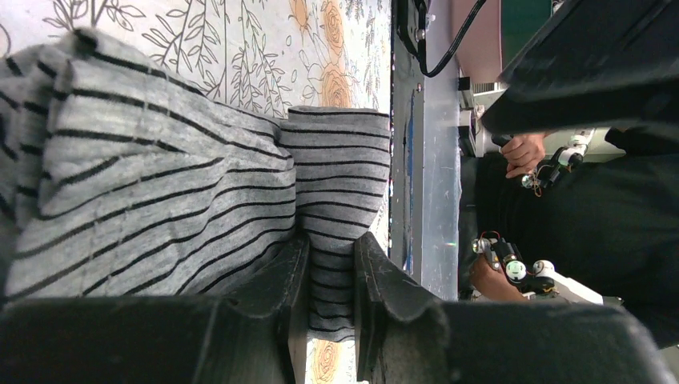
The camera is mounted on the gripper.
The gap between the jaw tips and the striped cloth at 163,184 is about 3.2 inches.
